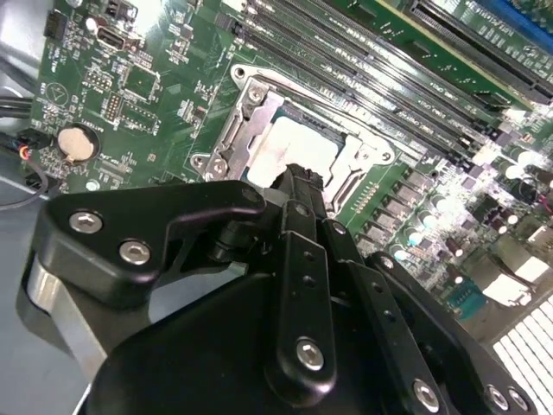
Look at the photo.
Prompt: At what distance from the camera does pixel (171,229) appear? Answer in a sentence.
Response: Pixel (171,229) lies at roughly 8.3 centimetres from the camera.

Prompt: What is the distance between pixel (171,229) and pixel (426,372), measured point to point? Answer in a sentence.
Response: The straight-line distance between pixel (171,229) and pixel (426,372) is 6.5 centimetres.

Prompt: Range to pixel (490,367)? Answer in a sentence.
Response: From the lens, pixel (490,367) is about 8.6 centimetres away.

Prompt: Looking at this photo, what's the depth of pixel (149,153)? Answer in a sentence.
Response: From the lens, pixel (149,153) is about 20.1 centimetres away.

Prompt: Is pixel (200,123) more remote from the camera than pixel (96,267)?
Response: Yep

